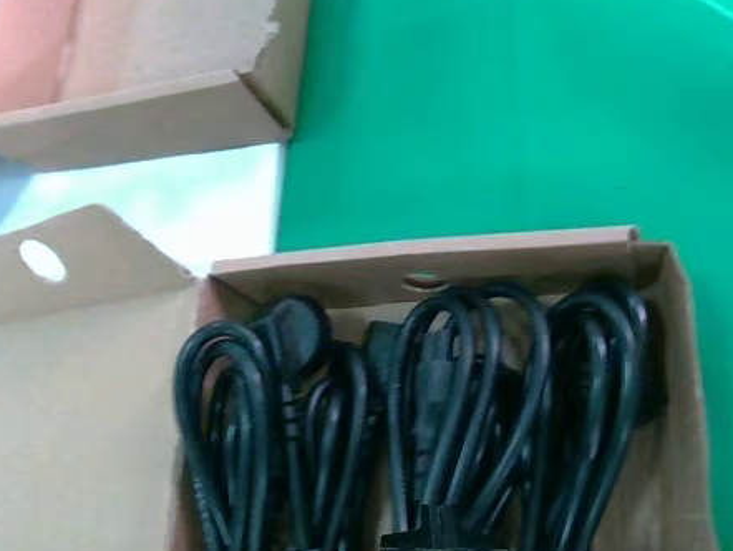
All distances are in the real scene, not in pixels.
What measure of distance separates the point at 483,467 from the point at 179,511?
0.12 m

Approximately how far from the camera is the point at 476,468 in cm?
21.7

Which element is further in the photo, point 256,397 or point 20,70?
point 20,70

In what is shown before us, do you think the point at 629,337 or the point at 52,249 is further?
the point at 52,249

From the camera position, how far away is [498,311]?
0.26 meters

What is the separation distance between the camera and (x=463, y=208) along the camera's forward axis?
293mm

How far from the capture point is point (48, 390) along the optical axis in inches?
12.26

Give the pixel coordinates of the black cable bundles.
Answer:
(432, 427)

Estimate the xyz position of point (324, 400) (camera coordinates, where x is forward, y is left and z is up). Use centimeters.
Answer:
(26.0, 1.7, -5.0)

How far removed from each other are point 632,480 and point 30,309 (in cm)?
28.8

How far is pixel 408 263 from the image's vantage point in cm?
24.8

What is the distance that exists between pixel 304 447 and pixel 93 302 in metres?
0.13

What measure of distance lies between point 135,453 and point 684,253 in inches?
9.30

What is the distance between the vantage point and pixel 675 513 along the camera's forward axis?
0.20m

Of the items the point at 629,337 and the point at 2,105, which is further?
the point at 2,105

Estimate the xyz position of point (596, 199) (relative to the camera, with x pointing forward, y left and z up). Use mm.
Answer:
(270, -97, 32)

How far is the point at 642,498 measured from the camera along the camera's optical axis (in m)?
0.22

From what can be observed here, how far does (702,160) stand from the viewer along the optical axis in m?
0.26
